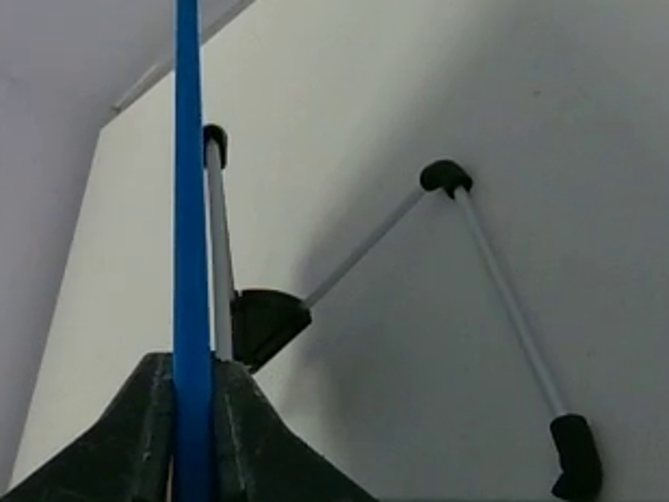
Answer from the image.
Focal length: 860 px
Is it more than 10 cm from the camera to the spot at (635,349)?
Yes
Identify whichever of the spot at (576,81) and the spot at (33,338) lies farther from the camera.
Probably the spot at (33,338).
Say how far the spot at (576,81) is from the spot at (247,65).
Approximately 36.3 cm.
